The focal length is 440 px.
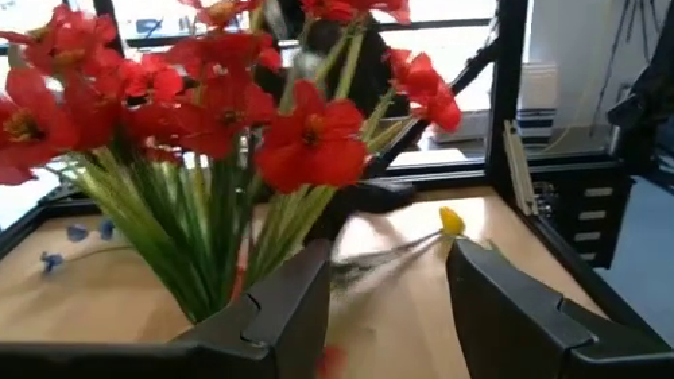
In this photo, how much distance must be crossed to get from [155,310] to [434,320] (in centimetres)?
29.5

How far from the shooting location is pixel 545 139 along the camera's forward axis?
3228 mm

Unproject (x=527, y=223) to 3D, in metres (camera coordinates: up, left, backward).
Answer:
(-0.047, -0.269, -0.605)

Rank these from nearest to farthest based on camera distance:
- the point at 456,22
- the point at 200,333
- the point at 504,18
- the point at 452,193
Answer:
the point at 200,333, the point at 504,18, the point at 452,193, the point at 456,22

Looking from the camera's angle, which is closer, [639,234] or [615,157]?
[615,157]

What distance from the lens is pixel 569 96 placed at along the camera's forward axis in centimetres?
327.0

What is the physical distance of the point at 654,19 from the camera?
10.326ft

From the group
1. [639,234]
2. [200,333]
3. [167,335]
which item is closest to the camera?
[200,333]

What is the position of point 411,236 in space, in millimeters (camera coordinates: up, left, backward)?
(-63, -101, -586)

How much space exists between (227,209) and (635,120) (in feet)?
2.400

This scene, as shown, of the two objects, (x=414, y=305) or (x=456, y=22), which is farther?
(x=456, y=22)

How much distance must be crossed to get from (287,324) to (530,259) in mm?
523

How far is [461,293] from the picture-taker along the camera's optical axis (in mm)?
93

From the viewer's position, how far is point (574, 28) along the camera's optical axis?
309.4 centimetres

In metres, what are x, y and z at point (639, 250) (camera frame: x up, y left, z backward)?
(-0.292, -1.456, -2.038)

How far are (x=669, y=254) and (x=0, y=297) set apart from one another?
96.60 inches

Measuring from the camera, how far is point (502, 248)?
549mm

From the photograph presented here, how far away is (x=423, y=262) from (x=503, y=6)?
372mm

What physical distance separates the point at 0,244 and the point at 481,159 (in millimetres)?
737

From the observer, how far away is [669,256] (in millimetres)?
1977

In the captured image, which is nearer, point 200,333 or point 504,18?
point 200,333

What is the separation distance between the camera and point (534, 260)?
521 mm

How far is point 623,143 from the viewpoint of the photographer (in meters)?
0.722
